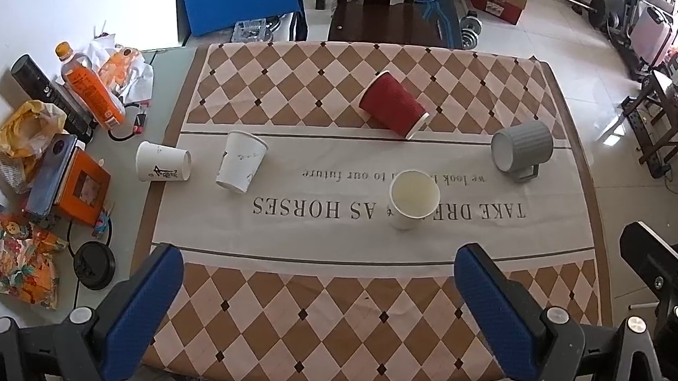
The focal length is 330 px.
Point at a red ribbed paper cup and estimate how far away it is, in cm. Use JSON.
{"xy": [387, 101], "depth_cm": 56.2}
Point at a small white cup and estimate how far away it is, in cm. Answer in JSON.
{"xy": [244, 149], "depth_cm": 52.7}
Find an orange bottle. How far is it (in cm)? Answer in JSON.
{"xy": [77, 72], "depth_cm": 48.2}
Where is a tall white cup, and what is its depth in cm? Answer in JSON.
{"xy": [164, 164], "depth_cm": 52.5}
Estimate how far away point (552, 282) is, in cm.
43.9
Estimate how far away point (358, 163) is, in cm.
57.6
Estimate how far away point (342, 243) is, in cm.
50.5
